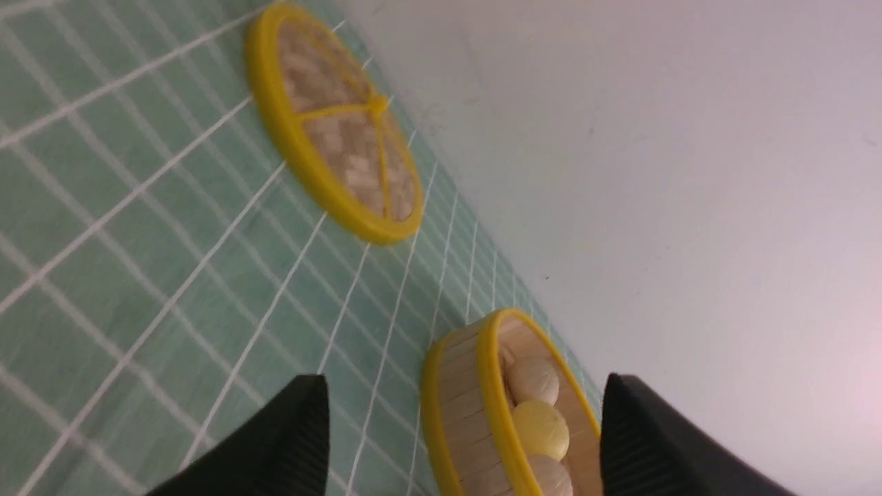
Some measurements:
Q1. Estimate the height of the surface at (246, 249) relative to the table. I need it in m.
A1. 0.000 m

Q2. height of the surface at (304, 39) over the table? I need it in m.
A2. 0.027 m

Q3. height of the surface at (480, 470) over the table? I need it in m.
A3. 0.034 m

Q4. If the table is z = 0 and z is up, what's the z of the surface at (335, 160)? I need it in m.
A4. 0.019 m

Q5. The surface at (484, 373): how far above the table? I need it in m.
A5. 0.058 m

